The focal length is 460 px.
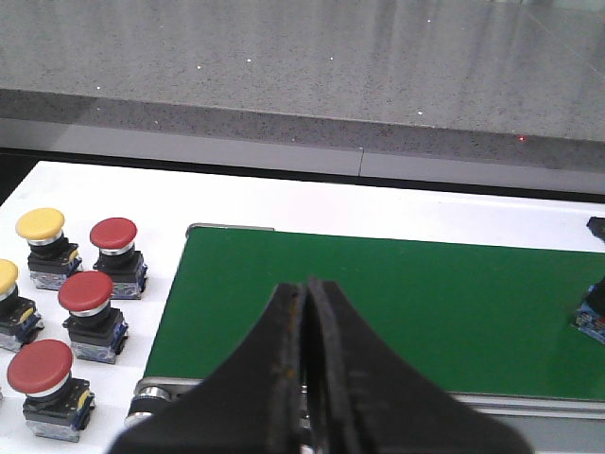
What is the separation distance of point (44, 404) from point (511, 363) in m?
0.322

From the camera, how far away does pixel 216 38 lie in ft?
2.386

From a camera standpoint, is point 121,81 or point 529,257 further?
point 121,81

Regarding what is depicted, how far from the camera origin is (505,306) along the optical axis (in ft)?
1.223

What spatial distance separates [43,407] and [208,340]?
0.379ft

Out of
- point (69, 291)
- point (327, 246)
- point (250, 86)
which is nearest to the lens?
point (69, 291)

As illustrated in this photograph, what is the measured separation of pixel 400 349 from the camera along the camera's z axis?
1.101 feet

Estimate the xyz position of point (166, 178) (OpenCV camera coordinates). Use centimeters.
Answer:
(-17.4, -3.5, 59.1)

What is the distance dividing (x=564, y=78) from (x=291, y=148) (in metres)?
0.442

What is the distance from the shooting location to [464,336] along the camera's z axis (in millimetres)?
348

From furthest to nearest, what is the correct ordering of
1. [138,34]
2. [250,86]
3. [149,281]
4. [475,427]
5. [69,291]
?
[138,34]
[250,86]
[149,281]
[69,291]
[475,427]

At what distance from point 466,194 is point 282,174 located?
9.62 inches

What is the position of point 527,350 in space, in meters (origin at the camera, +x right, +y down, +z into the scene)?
(0.163, 0.105, 0.341)

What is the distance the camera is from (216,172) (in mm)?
615

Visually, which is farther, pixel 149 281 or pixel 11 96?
pixel 11 96

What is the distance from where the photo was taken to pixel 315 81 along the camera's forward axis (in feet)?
2.058

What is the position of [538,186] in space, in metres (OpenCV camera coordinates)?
(0.308, -0.025, 0.613)

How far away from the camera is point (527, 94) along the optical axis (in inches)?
25.50

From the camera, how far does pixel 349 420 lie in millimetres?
63

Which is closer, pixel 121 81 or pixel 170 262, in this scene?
pixel 170 262

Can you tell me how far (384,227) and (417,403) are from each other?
490 mm

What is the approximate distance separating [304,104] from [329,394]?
1.710ft

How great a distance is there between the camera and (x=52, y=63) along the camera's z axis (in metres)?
0.605
